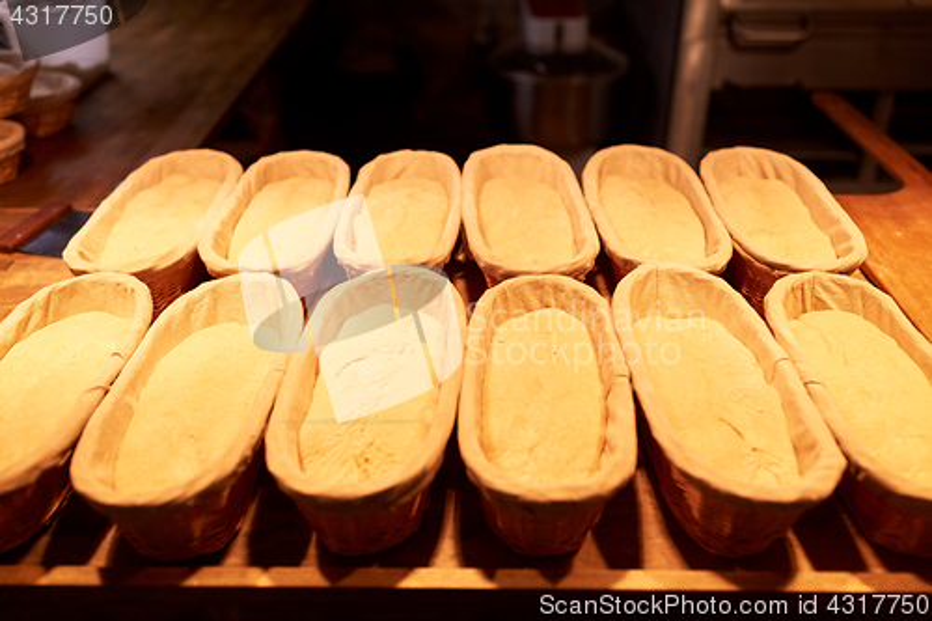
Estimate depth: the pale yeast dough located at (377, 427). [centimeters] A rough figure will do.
68 centimeters
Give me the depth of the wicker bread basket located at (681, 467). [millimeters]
597 millimeters
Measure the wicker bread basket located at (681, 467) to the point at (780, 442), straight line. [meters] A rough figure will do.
0.11 meters
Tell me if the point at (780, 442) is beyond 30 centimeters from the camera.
Yes
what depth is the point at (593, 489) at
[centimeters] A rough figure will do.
58 centimeters
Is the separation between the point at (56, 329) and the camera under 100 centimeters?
Yes
